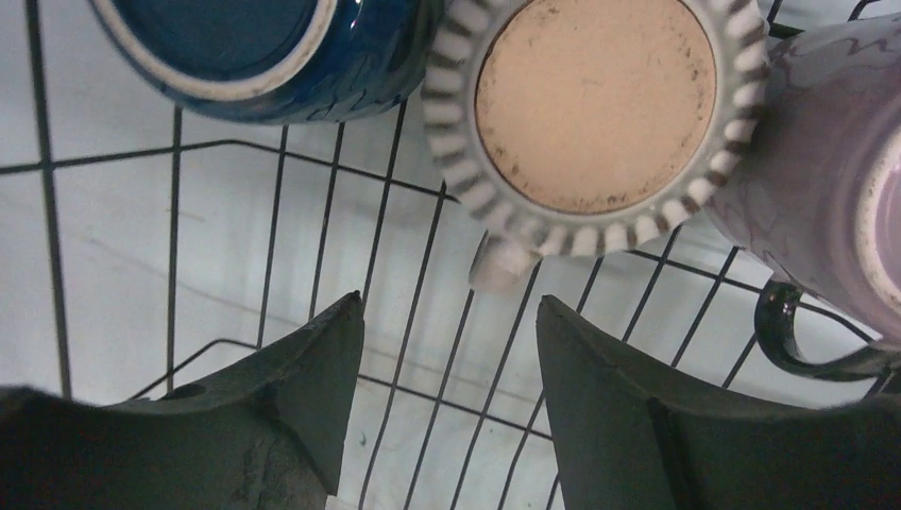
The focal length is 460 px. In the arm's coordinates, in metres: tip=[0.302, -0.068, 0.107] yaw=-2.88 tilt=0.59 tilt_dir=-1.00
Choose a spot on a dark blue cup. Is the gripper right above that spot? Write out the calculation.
Dark blue cup: at (254, 61)
Spot straight below the gripper: (485, 233)
Error right in the picture ≈ -0.048 m
Error up in the picture ≈ 0.074 m
Picture right, in the arm's axes = (cos(yaw), sin(yaw)) = (cos(-2.88), sin(-2.88)) = (-0.966, -0.259)
Picture up, in the arm's axes = (-sin(yaw), cos(yaw)) = (0.259, -0.966)
Move = error right × picture right + error up × picture up = -0.048 × (-0.966, -0.259) + 0.074 × (0.259, -0.966) = (0.066, -0.059) m
Goal = tip + move = (0.302, -0.068) + (0.066, -0.059) = (0.368, -0.127) m
Length of the move = √(0.066² + (-0.059)²) = 0.089 m
Lined up (within 0.02 m)? 0.089 ≥ 0.02, so no
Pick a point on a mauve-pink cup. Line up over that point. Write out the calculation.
Mauve-pink cup: at (805, 207)
Spot straight below the gripper: (485, 233)
Error right in the picture ≈ 0.094 m
Error up in the picture ≈ 0.038 m
Picture right, in the arm's axes = (cos(yaw), sin(yaw)) = (cos(-2.88), sin(-2.88)) = (-0.966, -0.259)
Picture up, in the arm's axes = (-sin(yaw), cos(yaw)) = (0.259, -0.966)
Move = error right × picture right + error up × picture up = 0.094 × (-0.966, -0.259) + 0.038 × (0.259, -0.966) = (-0.081, -0.061) m
Goal = tip + move = (0.302, -0.068) + (-0.081, -0.061) = (0.221, -0.129) m
Length of the move = √((-0.081)² + (-0.061)²) = 0.101 m
Lined up before moving (within 0.02 m)? 0.101 ≥ 0.02, so no
